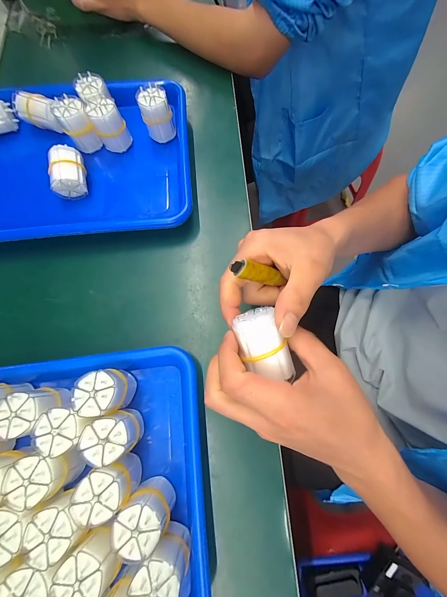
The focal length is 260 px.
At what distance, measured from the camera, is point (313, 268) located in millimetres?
201

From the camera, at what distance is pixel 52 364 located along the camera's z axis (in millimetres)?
292

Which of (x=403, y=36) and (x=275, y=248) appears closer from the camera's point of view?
(x=275, y=248)

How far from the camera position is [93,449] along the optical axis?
0.23m

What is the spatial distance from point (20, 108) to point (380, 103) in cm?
69.9

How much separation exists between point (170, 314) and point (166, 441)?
0.452 ft

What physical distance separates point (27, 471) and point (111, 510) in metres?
0.08

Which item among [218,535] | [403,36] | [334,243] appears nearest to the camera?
[334,243]

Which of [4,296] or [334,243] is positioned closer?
[334,243]

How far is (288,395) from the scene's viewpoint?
0.573 ft

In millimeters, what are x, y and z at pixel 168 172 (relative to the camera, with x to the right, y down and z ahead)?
(-76, -181, 369)

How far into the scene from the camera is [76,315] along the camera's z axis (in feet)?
1.08

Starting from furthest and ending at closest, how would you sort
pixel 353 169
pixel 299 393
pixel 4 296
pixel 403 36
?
pixel 353 169
pixel 403 36
pixel 4 296
pixel 299 393

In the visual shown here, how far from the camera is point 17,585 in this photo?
21.6cm

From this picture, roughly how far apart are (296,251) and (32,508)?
299 millimetres

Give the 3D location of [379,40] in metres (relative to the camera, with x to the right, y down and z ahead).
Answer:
(0.282, -0.465, 0.422)

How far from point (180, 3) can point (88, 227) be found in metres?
0.40

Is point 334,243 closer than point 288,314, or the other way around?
point 288,314

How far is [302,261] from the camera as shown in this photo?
20.3 cm

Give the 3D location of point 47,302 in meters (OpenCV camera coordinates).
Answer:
(-0.216, 0.003, 0.341)

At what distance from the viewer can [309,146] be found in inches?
23.34

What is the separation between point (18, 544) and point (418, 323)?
1.546 ft

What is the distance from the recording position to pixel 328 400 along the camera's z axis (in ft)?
0.59
